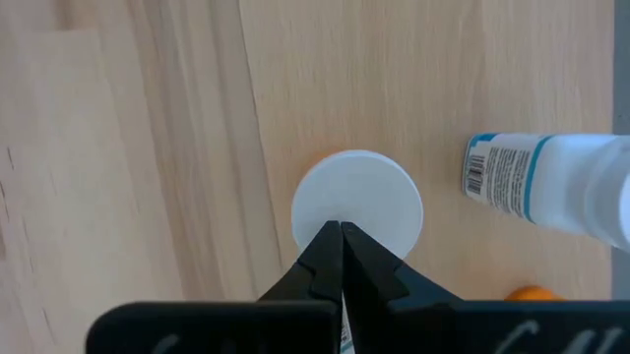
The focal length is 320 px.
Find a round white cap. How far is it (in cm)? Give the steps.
Position in the image: (357, 190)
Edge pixels: (293, 198), (423, 207)
Apparent size = √((423 − 293)² + (207 − 198)²) = 130 px
Real size ≈ 4.3 cm
Distance = focal length × real size / apparent size = 320 × 4.3 / 130 = 10.6 cm
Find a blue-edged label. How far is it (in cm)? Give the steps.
Position in the image: (502, 158)
Edge pixels: (495, 206), (511, 133)
Apparent size = √((511 − 495)² + (206 − 133)²) = 75 px
Real size ≈ 3.3 cm
Distance = focal length × real size / apparent size = 320 × 3.3 / 75 = 14.1 cm
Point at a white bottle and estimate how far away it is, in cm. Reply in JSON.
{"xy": [552, 178], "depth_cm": 11.1}
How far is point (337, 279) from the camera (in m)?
0.066
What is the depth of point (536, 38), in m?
0.165
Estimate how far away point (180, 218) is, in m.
0.216
